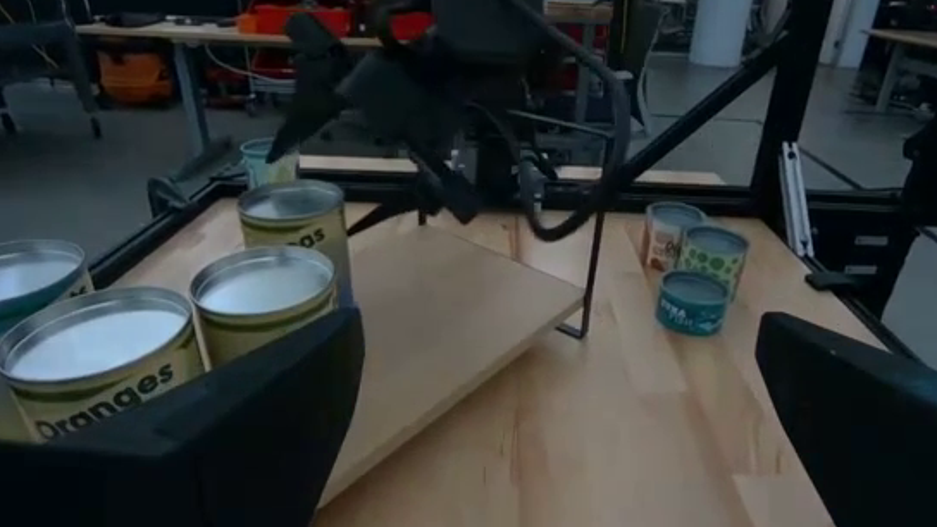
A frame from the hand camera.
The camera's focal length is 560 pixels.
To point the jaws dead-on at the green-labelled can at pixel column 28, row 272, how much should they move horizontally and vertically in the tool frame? Go 26.0 cm to the left and 5.3 cm down.
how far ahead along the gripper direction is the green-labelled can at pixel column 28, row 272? 15.9 cm forward.
